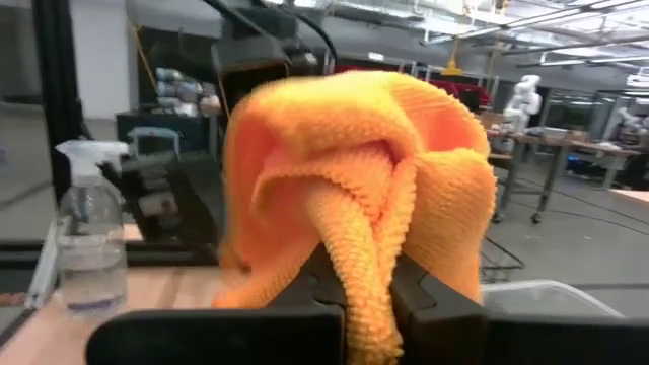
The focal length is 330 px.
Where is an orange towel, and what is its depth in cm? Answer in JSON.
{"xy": [359, 173], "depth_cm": 8.6}
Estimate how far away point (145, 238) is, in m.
0.214
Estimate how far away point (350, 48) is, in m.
4.589
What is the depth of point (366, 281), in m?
0.069
